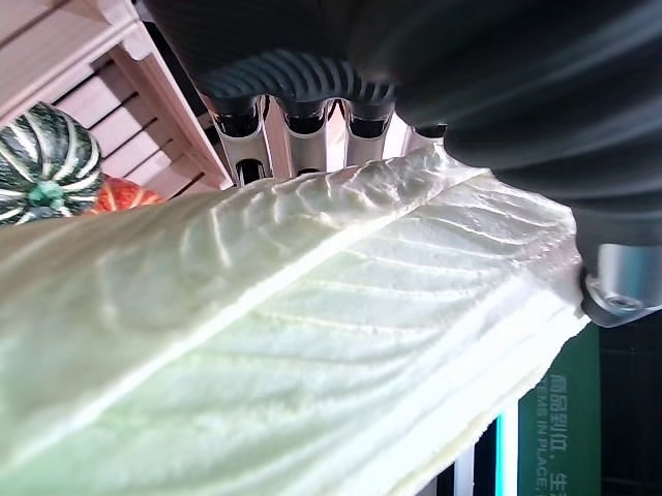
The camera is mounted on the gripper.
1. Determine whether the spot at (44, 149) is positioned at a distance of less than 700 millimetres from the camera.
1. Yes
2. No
1
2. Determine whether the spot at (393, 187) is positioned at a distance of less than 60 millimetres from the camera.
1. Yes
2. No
2
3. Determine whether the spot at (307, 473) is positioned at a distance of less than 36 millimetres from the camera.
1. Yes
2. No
2
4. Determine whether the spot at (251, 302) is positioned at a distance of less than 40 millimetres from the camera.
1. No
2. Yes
1
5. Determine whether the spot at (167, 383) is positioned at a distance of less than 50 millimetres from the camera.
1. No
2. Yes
1
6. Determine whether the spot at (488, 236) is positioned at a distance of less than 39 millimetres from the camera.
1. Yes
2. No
2
